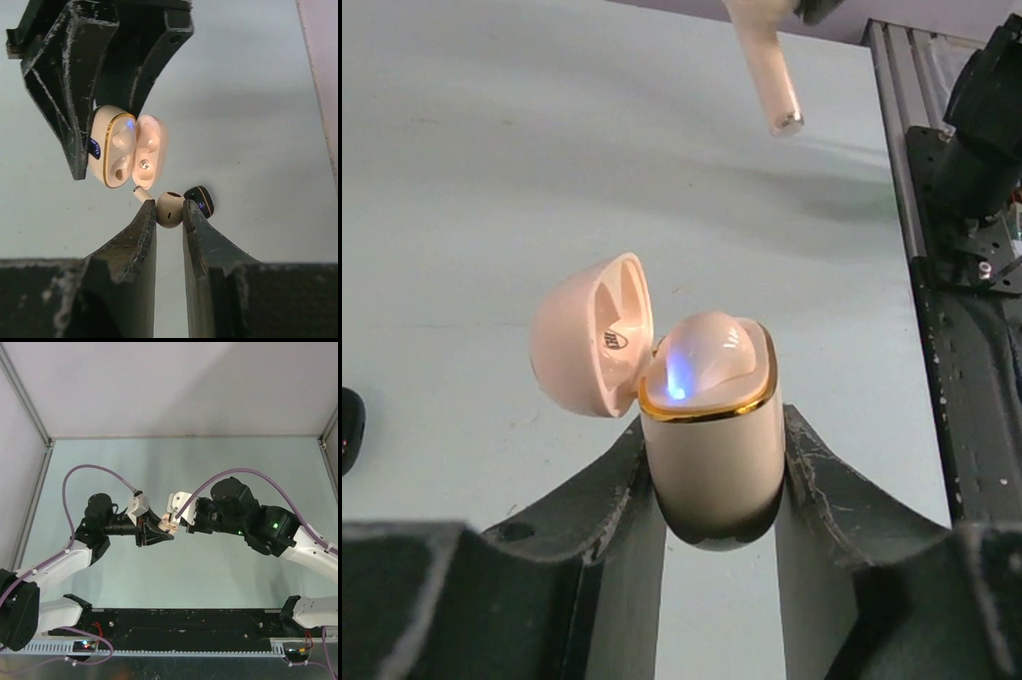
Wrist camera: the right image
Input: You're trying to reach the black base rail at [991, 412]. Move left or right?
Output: Looks like right.
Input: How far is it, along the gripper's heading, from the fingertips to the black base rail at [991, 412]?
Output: Around 138 millimetres forward.
